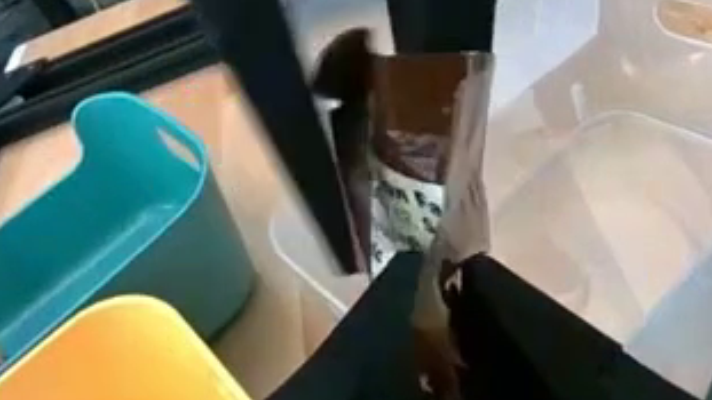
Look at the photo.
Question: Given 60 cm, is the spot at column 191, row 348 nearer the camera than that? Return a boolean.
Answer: True

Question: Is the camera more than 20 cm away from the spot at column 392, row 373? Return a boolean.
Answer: False

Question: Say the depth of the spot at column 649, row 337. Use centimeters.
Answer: 20.5

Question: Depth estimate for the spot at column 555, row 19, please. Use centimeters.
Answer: 34.5

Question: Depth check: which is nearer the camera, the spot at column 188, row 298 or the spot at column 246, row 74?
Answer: spot at column 246, row 74

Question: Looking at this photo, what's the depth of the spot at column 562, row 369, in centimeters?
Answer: 7.0

